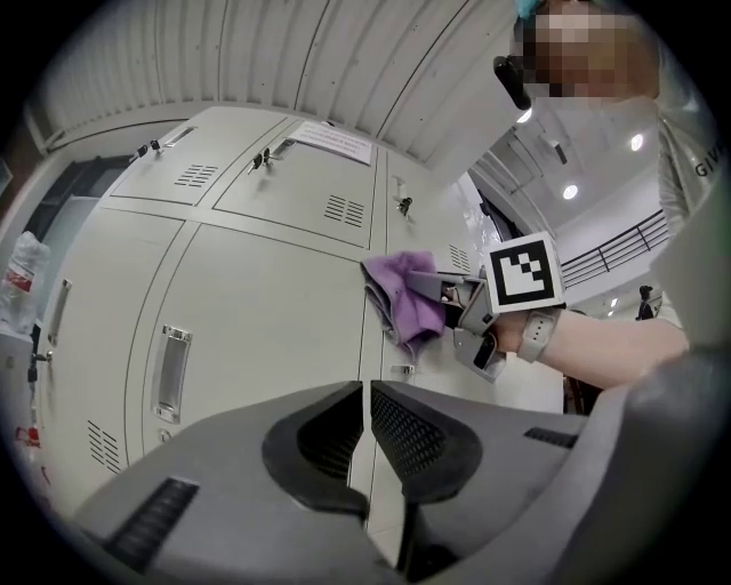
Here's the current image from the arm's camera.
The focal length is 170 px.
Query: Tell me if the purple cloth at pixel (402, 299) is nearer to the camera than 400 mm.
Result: Yes
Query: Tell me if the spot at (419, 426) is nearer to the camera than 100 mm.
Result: Yes
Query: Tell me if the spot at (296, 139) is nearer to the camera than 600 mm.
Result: Yes
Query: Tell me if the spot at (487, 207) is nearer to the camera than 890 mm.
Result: No
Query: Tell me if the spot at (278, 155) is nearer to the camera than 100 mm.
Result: No
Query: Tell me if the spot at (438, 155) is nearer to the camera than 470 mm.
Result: No
